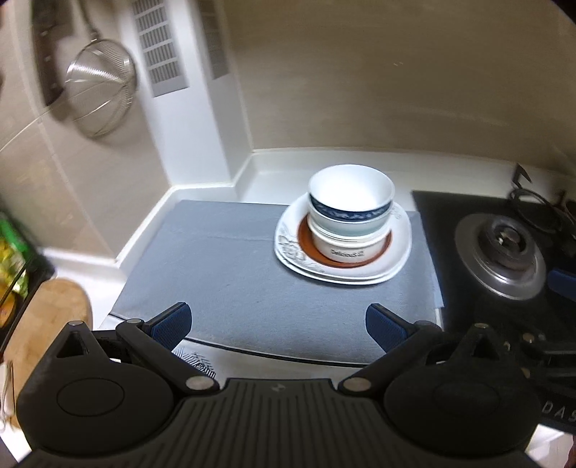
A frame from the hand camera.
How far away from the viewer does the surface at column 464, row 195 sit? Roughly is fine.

Somewhere near 19 inches.

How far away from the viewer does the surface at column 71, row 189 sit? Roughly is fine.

Somewhere near 12 inches.

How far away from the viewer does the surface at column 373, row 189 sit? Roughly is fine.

Somewhere near 15 inches.

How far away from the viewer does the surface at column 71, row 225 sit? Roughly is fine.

Somewhere near 14 inches.

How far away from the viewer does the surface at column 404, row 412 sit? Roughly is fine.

Somewhere near 2 inches.

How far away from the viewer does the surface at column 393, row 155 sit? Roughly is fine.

Somewhere near 21 inches.

